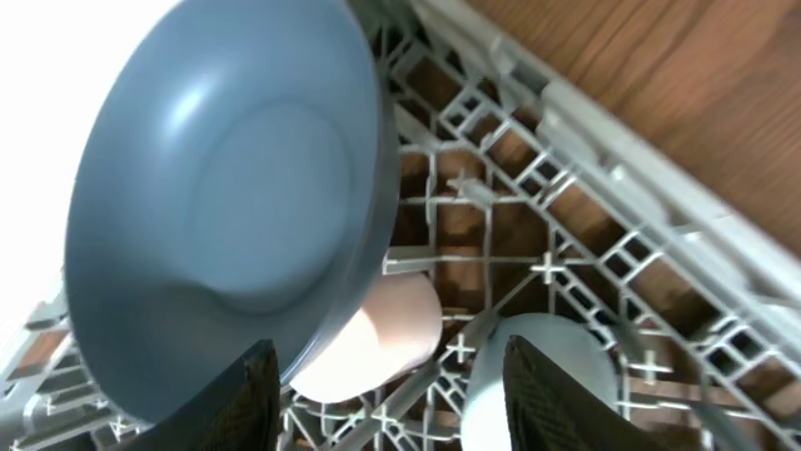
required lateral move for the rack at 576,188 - Right.
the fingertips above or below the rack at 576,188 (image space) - Below.
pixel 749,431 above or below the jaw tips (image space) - Below.
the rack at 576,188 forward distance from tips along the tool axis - 0.16 metres.
